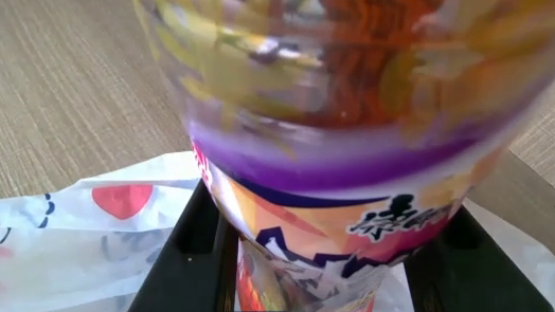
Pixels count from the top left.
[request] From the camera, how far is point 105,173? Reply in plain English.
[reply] The picture puts point 105,173 at a depth of 0.212 m.
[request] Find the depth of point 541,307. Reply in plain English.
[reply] From the viewpoint of this photo, point 541,307 is 0.064 m away.
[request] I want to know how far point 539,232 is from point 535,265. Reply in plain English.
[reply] Point 539,232 and point 535,265 sit about 0.028 m from each other.
